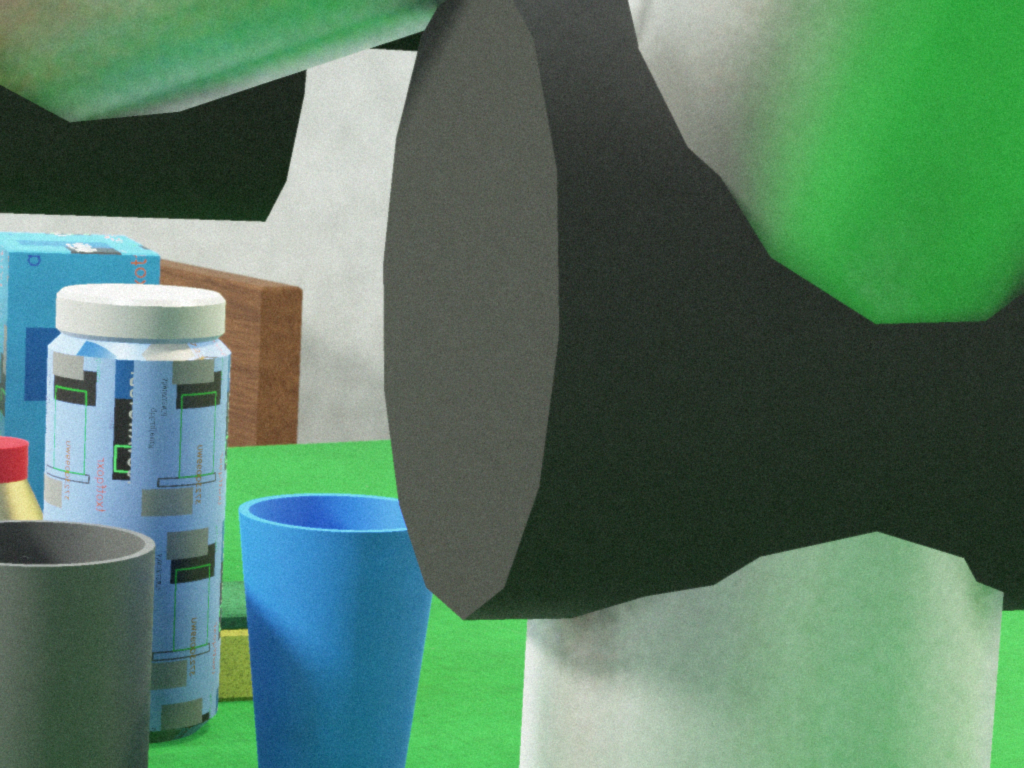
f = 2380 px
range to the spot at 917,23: 30.1 cm
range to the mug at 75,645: 71.6 cm
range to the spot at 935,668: 36.0 cm
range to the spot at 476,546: 35.7 cm
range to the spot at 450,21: 37.5 cm
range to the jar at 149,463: 80.0 cm
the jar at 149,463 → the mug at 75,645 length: 9.9 cm
